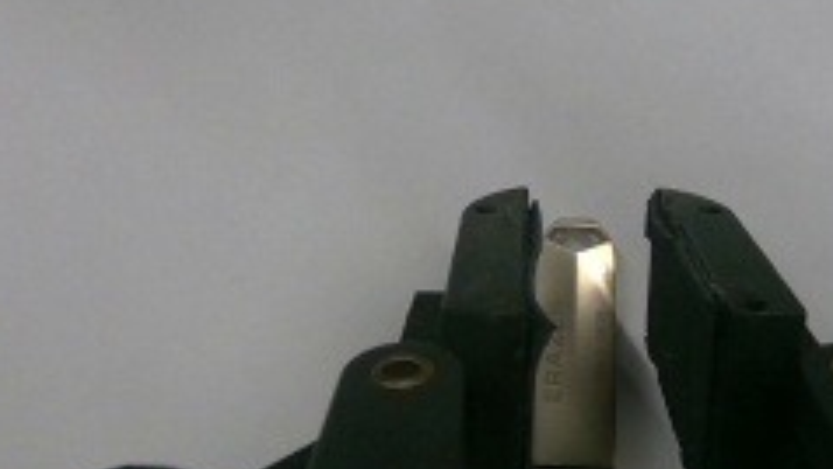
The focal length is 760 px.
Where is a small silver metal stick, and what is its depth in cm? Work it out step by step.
Position in the image: (575, 365)
Opposite edges: (573, 466), (579, 218)
Apparent size = sqrt((579 - 573)^2 + (466 - 218)^2) = 248 px
Real size: about 3.7 cm
Depth = focal length * real size / apparent size = 760 * 3.7 / 248 = 11.3 cm
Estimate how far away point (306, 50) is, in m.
0.144
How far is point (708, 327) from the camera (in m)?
0.069
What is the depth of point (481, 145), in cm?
13.4
